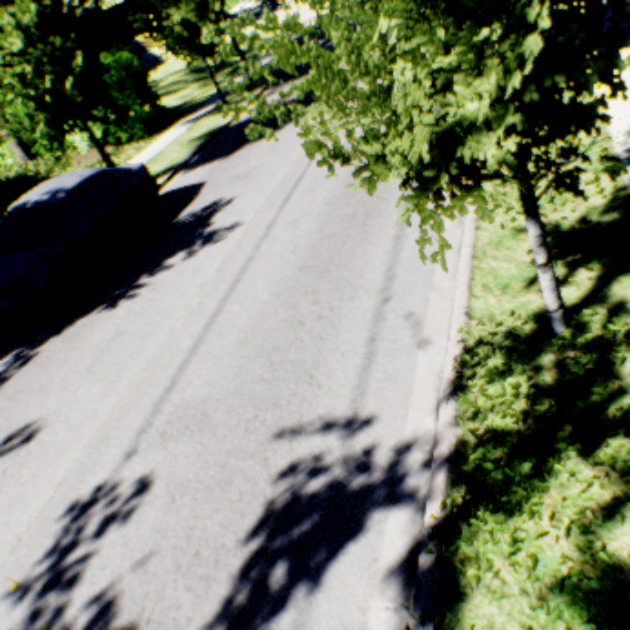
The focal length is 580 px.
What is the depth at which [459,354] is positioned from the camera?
5714 mm

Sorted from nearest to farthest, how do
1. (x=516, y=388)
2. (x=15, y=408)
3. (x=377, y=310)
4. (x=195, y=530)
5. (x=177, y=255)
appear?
1. (x=516, y=388)
2. (x=195, y=530)
3. (x=377, y=310)
4. (x=15, y=408)
5. (x=177, y=255)

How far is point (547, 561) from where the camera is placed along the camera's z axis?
3.73 meters

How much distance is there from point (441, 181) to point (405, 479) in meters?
2.52

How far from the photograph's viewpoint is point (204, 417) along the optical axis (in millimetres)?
6833

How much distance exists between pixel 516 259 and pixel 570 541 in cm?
365

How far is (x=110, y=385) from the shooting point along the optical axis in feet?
27.4

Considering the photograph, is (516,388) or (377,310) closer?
(516,388)

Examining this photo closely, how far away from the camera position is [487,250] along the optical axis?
23.1 ft

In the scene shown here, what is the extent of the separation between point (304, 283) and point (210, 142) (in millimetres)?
11541

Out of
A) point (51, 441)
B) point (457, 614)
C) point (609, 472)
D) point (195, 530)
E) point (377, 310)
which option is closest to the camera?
point (457, 614)

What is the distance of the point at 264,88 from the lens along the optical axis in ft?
73.1

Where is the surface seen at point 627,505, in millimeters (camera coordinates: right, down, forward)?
(2139, 1299, 3776)

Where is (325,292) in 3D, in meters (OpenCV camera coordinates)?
(0.18, -0.32, 8.04)

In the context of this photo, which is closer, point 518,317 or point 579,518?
point 579,518

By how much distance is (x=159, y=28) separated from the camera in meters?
20.4

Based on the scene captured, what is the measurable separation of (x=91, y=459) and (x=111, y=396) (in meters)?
1.18

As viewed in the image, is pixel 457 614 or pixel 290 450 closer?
pixel 457 614

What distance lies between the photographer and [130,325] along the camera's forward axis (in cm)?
971

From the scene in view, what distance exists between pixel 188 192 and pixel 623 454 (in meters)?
12.7

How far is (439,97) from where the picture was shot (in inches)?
146

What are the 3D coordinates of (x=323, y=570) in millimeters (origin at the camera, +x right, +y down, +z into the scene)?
(91, 1972, 4575)

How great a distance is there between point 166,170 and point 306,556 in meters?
14.4
